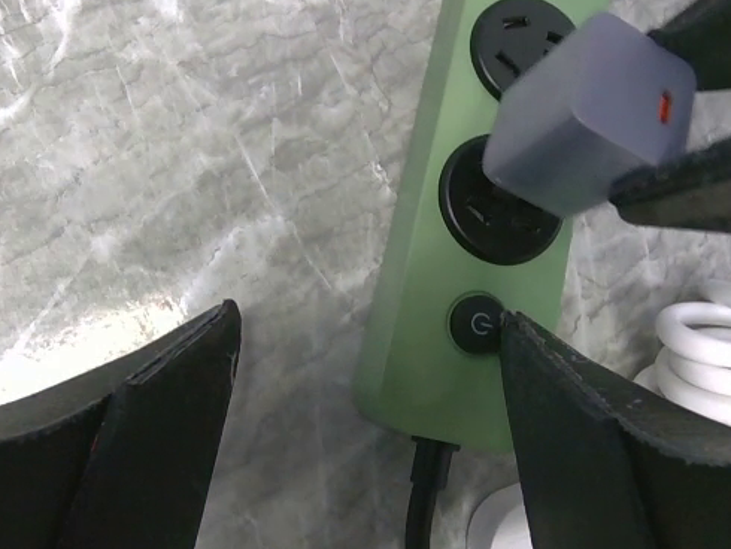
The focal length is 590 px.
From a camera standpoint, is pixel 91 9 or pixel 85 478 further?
pixel 91 9

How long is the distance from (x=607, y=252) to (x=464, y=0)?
95mm

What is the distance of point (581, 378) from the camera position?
97 mm

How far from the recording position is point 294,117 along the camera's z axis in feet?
0.586

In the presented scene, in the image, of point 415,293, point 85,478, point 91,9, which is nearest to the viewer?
point 85,478

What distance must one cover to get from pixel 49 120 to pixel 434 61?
114 mm

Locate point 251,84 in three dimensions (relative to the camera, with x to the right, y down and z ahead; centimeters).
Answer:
(-3.5, -5.8, 17.7)

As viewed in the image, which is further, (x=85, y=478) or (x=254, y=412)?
(x=254, y=412)

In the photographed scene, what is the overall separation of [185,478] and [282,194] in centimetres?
8.7

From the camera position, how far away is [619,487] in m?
0.071

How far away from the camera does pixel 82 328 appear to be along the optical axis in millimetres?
159

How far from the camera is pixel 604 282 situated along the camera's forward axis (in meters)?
0.193

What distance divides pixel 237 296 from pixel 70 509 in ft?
0.314

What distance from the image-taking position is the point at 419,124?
6.95 inches

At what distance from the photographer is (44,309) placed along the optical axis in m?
0.158

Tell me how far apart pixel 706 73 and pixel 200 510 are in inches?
5.36

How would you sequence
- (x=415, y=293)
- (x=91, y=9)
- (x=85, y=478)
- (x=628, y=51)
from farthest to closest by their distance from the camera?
(x=91, y=9) > (x=415, y=293) > (x=628, y=51) > (x=85, y=478)

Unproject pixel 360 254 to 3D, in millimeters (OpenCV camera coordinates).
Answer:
(-1, -6, 177)

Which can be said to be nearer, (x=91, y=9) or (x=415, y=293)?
(x=415, y=293)

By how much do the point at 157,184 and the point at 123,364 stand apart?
0.078m

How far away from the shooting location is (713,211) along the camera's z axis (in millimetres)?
104

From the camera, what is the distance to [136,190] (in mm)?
167

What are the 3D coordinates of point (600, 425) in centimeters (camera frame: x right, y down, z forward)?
(3.2, 2.0, 7.8)
